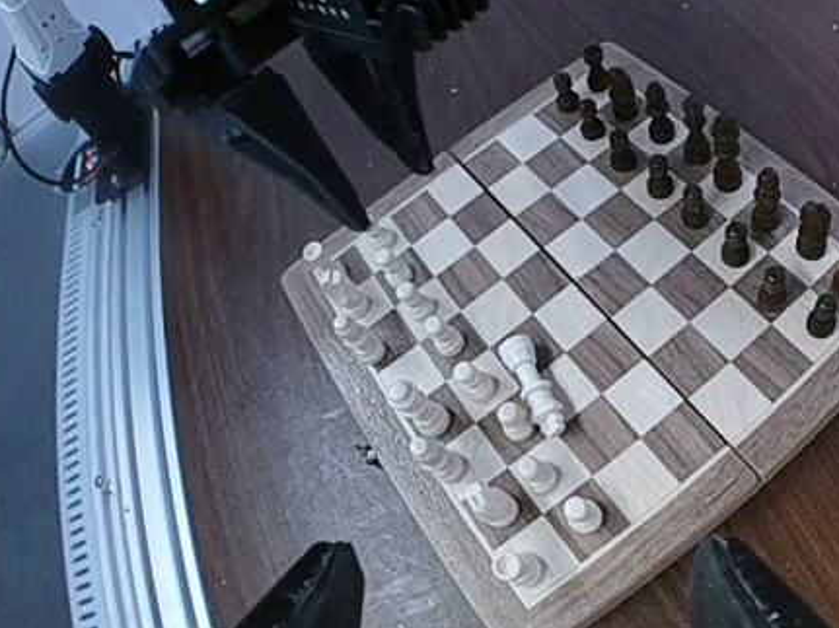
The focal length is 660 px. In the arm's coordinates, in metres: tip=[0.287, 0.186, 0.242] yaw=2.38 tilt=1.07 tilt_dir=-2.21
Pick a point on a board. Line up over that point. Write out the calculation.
Board: pixel (690, 389)
Where the gripper would land: (641, 623)
Error right in the image ≈ 0.035 m
Error up in the image ≈ 0.110 m
Image right, in the arm's axes = (cos(yaw), sin(yaw)) = (cos(2.38), sin(2.38)) = (-0.724, 0.690)
Image up, in the arm's axes = (-sin(yaw), cos(yaw)) = (-0.690, -0.724)
Move = error right × image right + error up × image up = 0.035 × (-0.724, 0.690) + 0.110 × (-0.690, -0.724) = (-0.101, -0.055) m
Goal = tip + move = (0.287, 0.186) + (-0.101, -0.055) = (0.186, 0.131) m
Distance to move = √((-0.101)² + (-0.055)²) = 0.115 m
Lined up before the move (within 0.02 m)? 0.115 ≥ 0.02, so no
